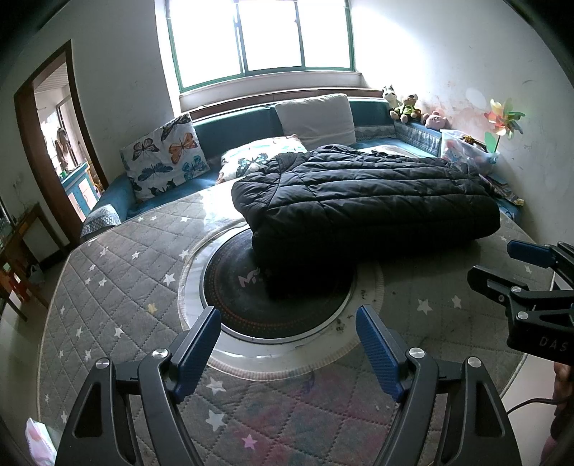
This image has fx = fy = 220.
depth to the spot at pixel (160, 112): 1474 millimetres
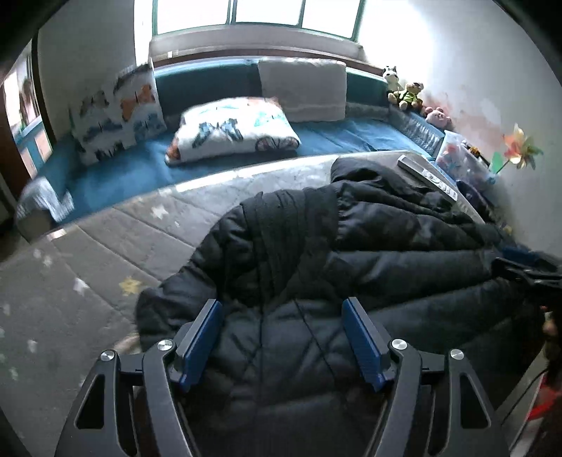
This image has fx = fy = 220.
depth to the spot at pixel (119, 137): 1015 millimetres
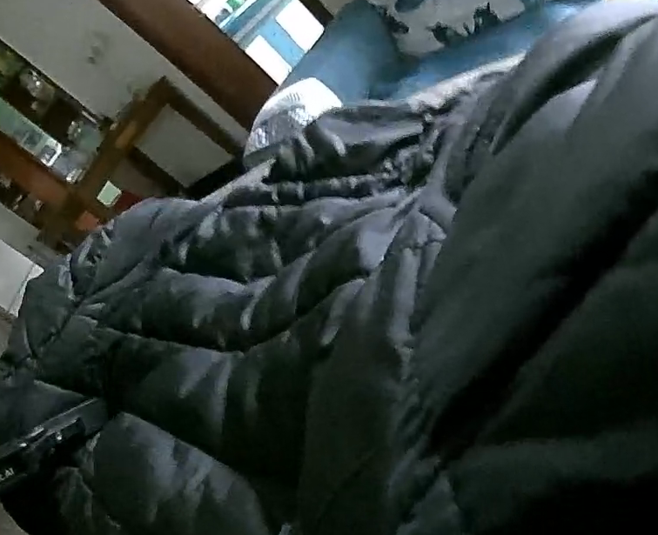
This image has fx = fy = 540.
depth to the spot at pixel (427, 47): 1685 millimetres
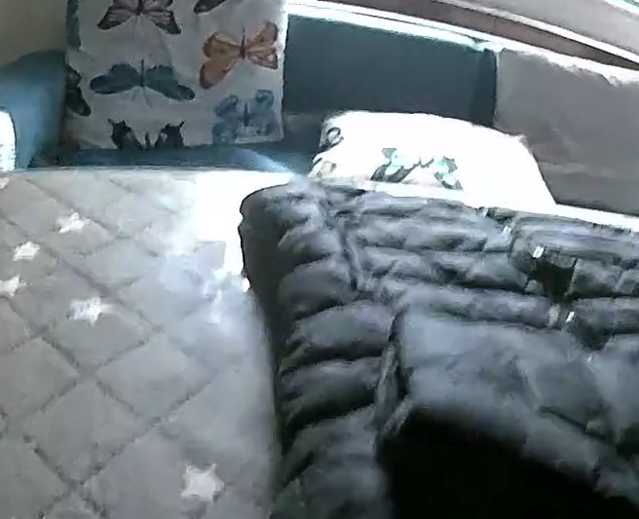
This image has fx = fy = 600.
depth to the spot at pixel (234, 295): 432 millimetres
